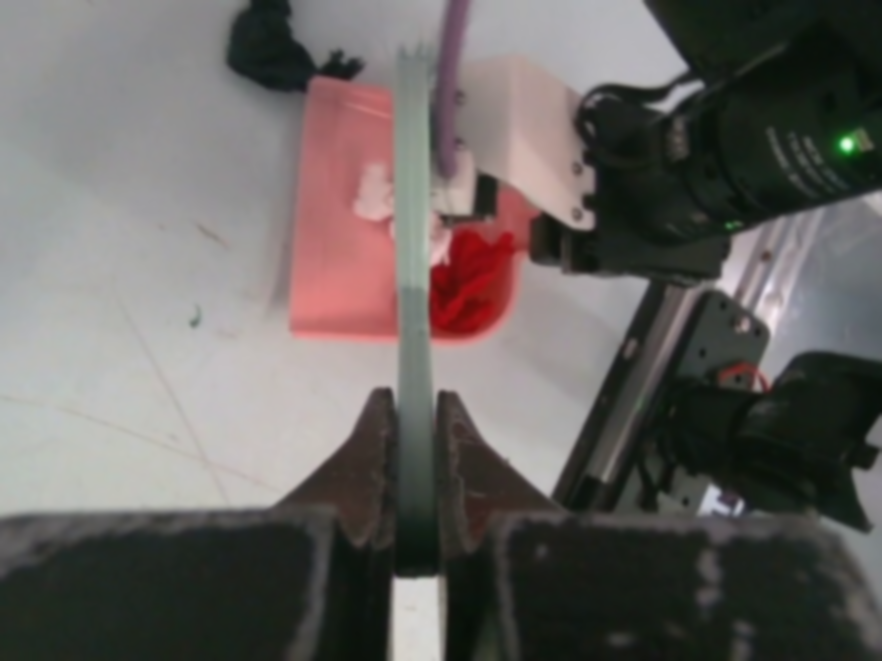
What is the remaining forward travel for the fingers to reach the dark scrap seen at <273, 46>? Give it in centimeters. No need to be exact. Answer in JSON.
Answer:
{"answer_cm": 24}
